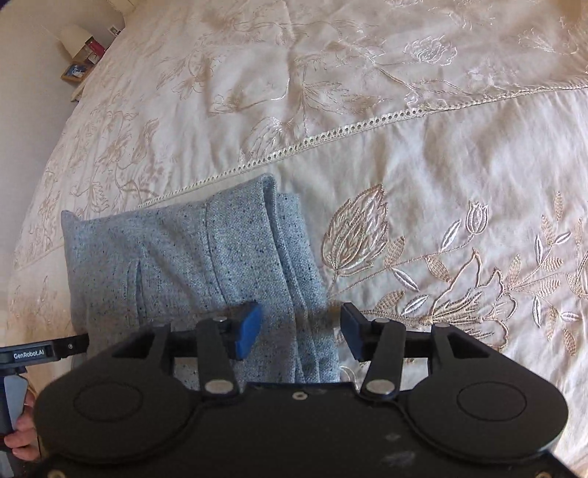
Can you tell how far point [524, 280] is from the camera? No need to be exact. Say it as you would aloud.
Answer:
eleven centimetres
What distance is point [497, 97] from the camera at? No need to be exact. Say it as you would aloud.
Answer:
fifteen centimetres
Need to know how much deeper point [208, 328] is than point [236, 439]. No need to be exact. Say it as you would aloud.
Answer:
five centimetres
